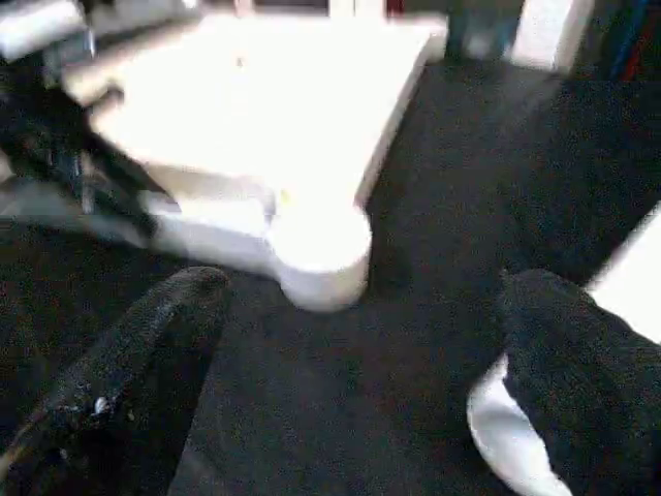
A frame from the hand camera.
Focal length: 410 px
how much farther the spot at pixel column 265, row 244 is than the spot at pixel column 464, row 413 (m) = 0.073
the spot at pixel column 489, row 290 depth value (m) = 0.268
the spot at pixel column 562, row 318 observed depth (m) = 0.077
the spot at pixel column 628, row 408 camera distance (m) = 0.062
